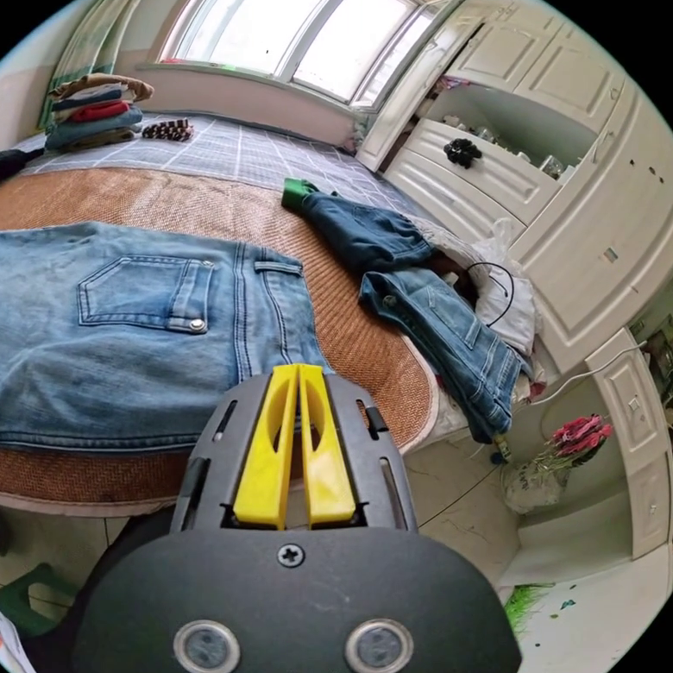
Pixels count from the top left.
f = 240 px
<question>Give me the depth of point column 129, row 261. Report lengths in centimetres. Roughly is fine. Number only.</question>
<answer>31</answer>
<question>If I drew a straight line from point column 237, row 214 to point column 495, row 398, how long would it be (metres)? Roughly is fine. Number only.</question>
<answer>0.86</answer>
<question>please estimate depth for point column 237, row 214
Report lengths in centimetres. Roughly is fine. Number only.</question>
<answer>62</answer>
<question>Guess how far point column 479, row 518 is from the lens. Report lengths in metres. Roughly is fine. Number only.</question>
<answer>1.17</answer>
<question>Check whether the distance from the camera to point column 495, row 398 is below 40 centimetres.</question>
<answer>No.</answer>
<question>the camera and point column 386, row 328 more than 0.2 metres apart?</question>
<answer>Yes.</answer>
